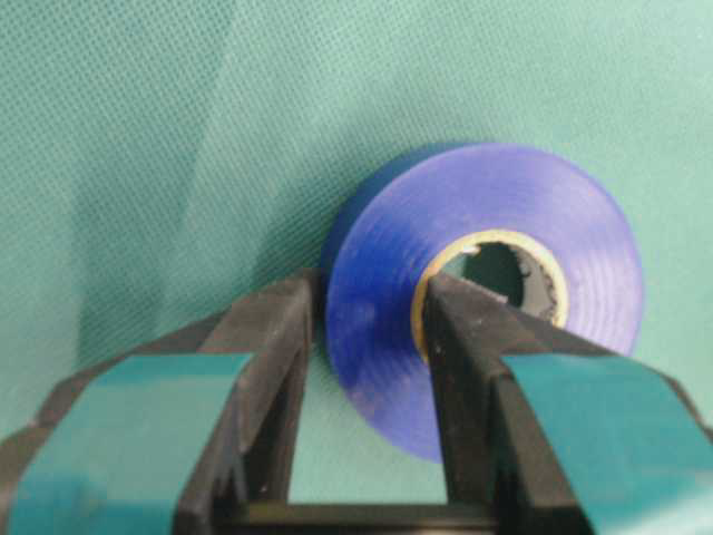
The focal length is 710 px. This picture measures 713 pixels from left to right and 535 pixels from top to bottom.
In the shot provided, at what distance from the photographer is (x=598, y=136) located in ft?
0.560

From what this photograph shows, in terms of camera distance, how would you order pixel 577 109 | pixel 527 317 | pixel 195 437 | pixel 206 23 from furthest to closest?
pixel 577 109
pixel 206 23
pixel 527 317
pixel 195 437

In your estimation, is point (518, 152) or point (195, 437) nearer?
point (195, 437)

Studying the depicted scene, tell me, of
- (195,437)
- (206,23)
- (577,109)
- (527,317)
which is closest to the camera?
(195,437)

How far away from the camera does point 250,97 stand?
15.0 cm

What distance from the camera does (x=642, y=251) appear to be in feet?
0.593

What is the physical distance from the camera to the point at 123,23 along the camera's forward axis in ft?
0.463

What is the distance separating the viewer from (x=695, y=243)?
184 millimetres

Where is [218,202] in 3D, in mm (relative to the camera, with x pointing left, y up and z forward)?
(27, 13, 154)

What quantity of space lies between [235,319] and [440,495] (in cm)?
9.3

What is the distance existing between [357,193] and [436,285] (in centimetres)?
3.0

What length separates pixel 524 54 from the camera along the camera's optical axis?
0.531ft

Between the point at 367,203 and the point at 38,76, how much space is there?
2.76 inches

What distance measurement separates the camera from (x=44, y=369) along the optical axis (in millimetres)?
153

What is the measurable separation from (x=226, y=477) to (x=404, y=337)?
7.5cm

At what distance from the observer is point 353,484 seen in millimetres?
177

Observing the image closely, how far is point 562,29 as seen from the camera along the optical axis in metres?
0.162

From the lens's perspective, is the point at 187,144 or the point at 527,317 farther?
the point at 187,144

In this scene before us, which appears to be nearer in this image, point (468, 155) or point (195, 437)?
point (195, 437)

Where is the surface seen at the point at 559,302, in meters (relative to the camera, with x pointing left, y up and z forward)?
(-0.048, -0.009, 0.157)

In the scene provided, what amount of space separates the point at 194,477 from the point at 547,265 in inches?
4.09

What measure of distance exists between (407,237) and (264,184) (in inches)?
1.33

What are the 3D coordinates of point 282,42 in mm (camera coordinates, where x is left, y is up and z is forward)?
(13, 46, 149)
